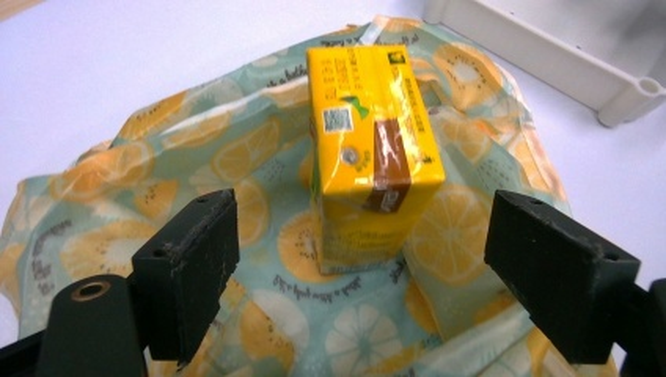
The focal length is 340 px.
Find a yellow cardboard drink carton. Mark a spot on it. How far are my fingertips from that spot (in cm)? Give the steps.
Where the fingertips would meet: at (362, 211), depth: about 11.4 cm
Yellow cardboard drink carton: at (377, 170), depth: about 10.8 cm
Ahead = object depth - fingertip depth = 10.8 - 11.4 = -0.6 cm
Right of the fingertips: about 0.4 cm
Down from the fingertips: about -1.3 cm
Straight-line distance = sqrt(ahead^2 + right^2 + down^2) = sqrt((-0.6)^2 + 0.4^2 + (-1.3)^2) = 1.5 cm
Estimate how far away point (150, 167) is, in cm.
16.1
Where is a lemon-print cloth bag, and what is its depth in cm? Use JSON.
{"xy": [420, 318], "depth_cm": 18.8}
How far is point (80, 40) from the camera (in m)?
0.271
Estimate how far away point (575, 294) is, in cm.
6.8
